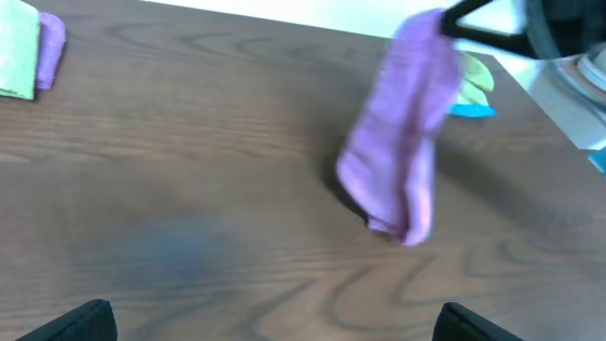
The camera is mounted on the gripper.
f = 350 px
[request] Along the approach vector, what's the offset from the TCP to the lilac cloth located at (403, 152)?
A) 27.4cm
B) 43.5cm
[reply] A) 27.4cm
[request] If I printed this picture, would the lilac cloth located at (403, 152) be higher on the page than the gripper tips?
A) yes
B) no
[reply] A) yes
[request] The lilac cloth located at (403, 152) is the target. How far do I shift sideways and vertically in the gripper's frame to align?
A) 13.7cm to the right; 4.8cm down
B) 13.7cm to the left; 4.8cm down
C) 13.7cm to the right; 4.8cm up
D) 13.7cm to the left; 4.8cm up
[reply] A) 13.7cm to the right; 4.8cm down
